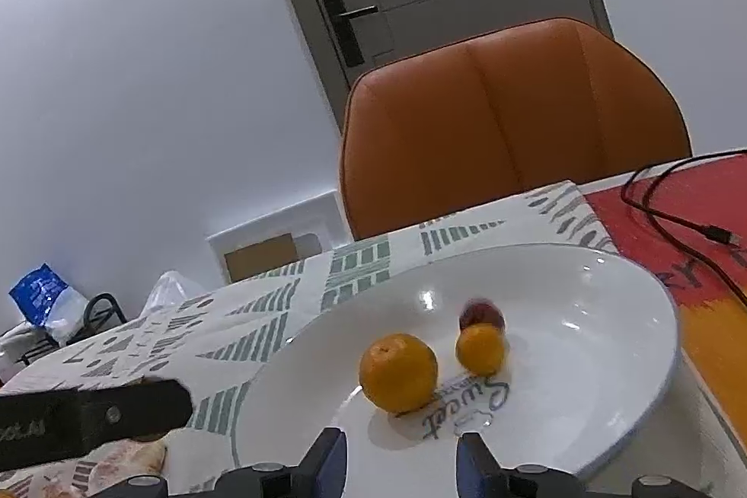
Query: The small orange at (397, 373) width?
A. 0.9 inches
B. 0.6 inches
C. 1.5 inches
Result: C
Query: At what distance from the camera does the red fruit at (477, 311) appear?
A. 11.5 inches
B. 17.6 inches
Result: A
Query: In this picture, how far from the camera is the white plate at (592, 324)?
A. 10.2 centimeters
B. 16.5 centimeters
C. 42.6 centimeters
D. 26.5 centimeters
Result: D
